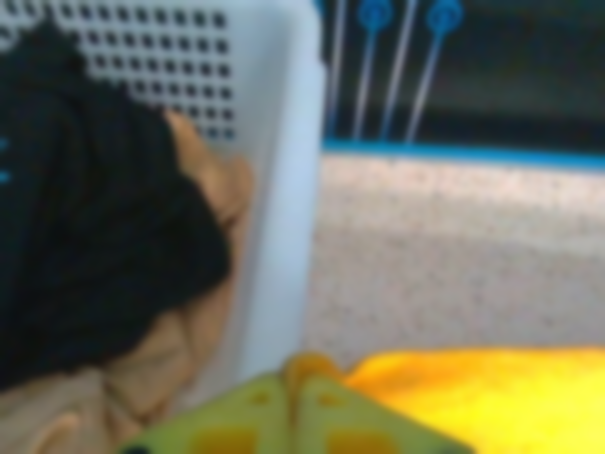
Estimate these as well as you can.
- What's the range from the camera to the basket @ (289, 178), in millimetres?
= 163
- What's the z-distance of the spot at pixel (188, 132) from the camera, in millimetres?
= 265
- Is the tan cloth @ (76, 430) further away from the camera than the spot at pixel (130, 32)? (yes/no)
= No.
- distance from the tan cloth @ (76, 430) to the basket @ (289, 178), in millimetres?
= 118
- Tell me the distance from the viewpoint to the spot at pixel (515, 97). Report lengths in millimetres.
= 288
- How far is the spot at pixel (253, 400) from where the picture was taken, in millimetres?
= 79
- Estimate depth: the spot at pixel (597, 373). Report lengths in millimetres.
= 195
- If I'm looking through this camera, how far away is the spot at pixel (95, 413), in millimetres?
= 165
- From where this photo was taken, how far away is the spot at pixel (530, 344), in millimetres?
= 240
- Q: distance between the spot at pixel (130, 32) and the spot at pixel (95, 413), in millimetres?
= 193
